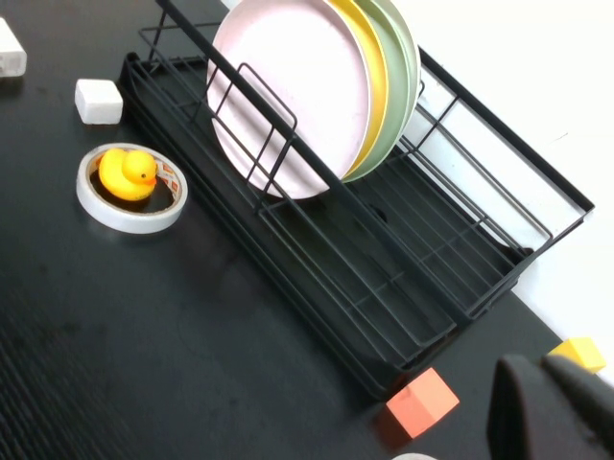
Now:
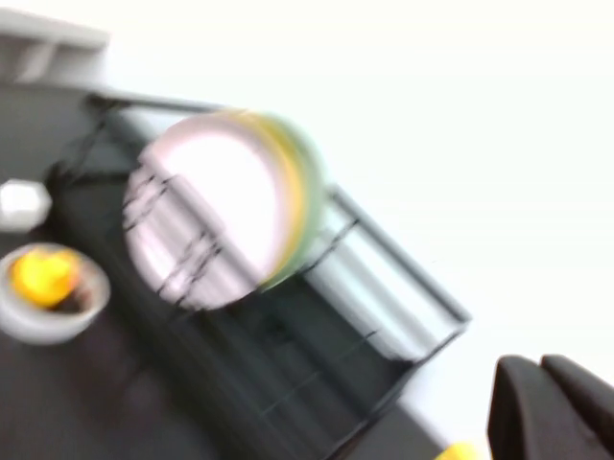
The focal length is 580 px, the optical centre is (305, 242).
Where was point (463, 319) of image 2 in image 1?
[589, 207]
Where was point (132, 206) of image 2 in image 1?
[210, 95]
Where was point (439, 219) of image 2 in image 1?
[562, 91]
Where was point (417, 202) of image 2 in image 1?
[535, 71]
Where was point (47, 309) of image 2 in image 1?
[134, 205]
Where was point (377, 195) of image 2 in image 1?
[487, 64]
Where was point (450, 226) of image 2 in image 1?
[574, 98]
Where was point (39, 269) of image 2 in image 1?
[119, 167]
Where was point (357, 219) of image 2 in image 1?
[459, 96]
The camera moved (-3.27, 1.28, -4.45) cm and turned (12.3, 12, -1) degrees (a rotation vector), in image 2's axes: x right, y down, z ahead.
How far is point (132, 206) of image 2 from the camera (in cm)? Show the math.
In image 1: (210, 95)
Lens distortion: small
Without the rotation = (210, 95) rotated by (-12.3, -12, 1) degrees = (85, 216)
Parallax in x = 85 - 132 = -47 px
Pixels from centre = 85 - 305 = -220 px
Depth = (focal length * move right - pixels from centre * move ahead) / parallax = (580 * (-3.27) - (-220) * (-4.45)) / (-47) = (-1896.6 - 979) / (-47) = -2875.6 / (-47) = 61.2 cm
